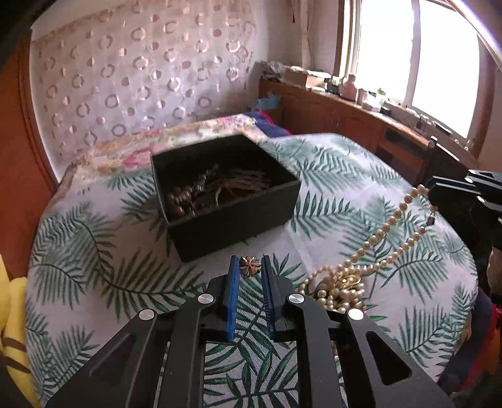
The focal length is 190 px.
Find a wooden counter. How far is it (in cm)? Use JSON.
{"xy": [361, 122], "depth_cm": 108.2}
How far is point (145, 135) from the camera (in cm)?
109.2
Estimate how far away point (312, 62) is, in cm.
152.5
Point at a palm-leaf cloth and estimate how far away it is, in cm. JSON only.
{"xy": [94, 270], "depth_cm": 15.1}
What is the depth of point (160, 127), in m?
1.69
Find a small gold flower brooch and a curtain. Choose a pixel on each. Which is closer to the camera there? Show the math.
Small gold flower brooch: at (250, 266), depth ≈ 12.5 cm
Curtain: at (141, 88), depth ≈ 131.4 cm
Compare the depths: 12.5 < 131.4
Answer: small gold flower brooch
